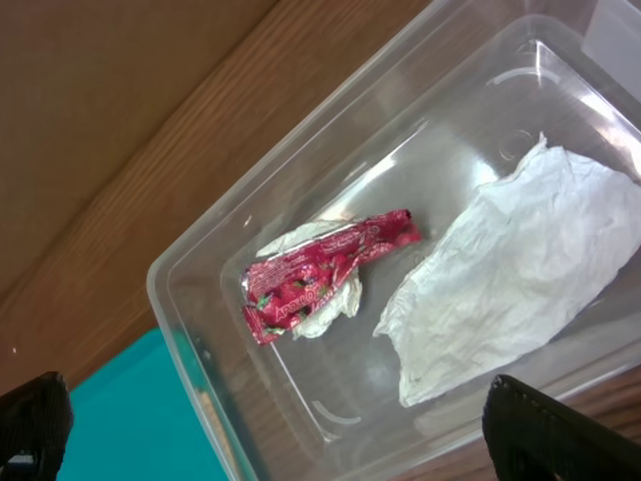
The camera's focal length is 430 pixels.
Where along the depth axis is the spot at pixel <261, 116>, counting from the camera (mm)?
395mm
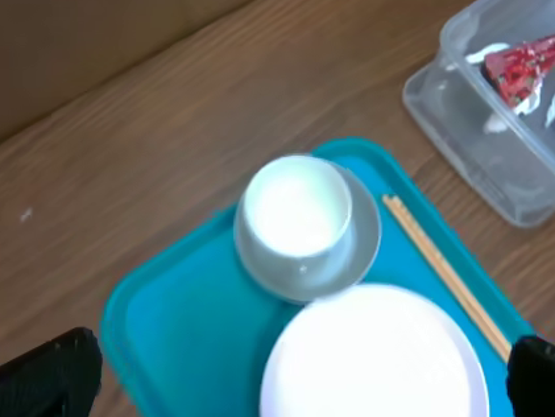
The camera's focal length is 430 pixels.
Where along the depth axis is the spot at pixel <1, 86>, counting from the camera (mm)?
375mm
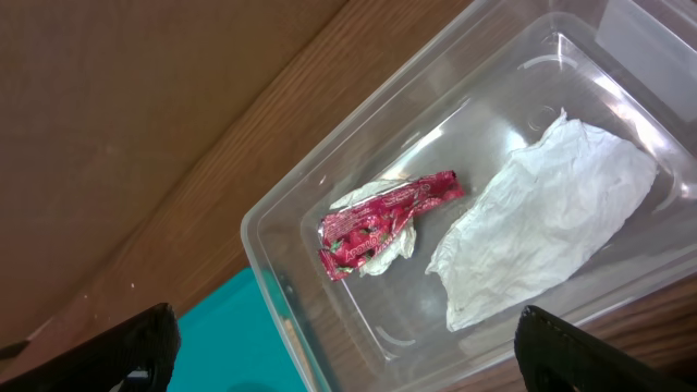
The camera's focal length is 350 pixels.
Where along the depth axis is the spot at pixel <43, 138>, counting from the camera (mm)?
363mm
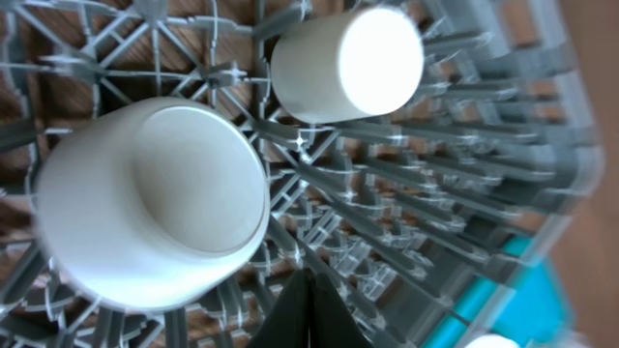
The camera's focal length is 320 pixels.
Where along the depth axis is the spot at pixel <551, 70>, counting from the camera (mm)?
274mm
